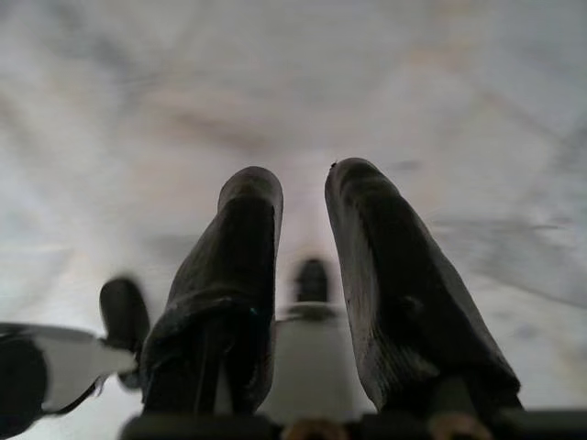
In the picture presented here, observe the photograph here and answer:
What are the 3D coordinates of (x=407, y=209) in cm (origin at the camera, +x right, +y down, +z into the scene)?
(2.8, -0.2, 9.0)

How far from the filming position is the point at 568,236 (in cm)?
62.2

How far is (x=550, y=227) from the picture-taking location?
0.625 meters

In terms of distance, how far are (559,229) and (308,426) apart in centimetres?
72.3

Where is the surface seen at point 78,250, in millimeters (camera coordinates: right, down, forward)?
(-387, 62, 666)

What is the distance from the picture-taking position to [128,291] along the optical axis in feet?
2.134

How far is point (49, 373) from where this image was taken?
1.228 feet

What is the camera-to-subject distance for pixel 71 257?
2.191 ft

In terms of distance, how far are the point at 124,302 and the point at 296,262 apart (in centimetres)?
30.7

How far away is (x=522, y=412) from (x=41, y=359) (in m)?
0.432

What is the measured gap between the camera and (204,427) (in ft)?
0.197

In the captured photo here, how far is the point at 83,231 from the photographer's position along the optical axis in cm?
66.3

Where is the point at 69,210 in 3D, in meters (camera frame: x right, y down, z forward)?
(-0.402, -0.011, 0.663)

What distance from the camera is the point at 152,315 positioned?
0.663 m

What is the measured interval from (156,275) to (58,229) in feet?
0.657

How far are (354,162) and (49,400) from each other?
1.387 feet

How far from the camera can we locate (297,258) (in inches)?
24.09
